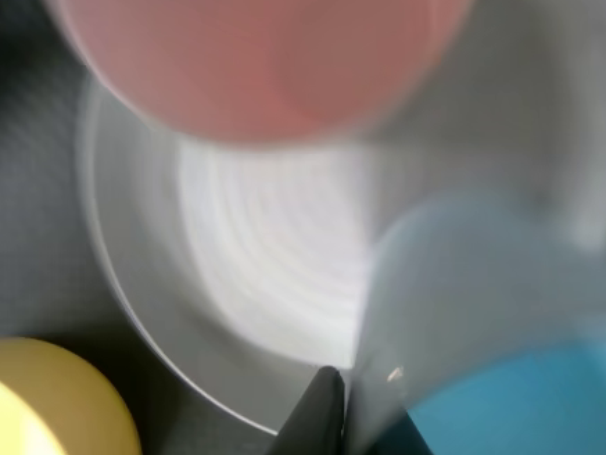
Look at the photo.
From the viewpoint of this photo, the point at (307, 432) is 0.066 meters away.
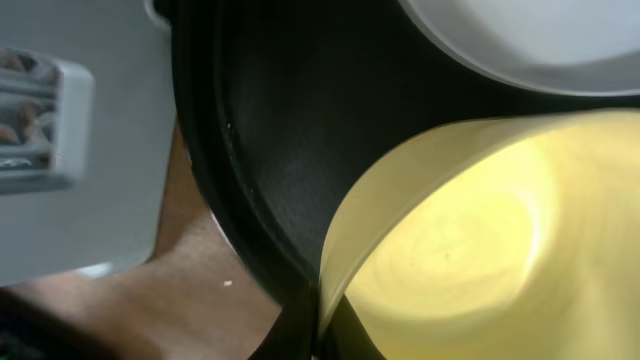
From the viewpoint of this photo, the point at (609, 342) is 0.119 meters away.
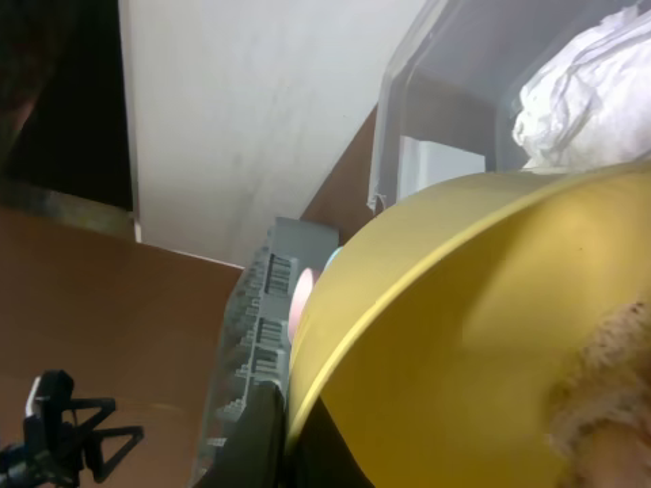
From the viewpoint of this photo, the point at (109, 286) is 1.115 meters away.
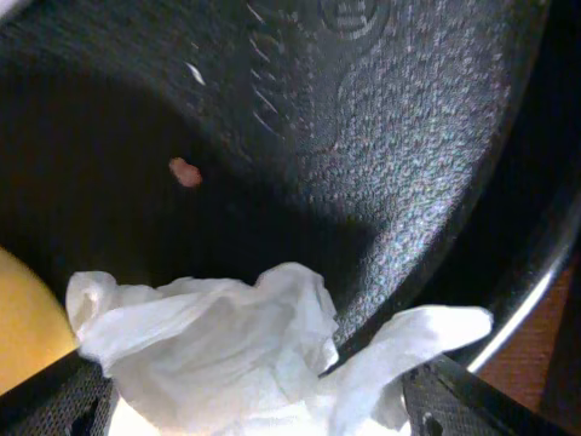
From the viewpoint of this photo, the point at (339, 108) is 0.104 meters away.
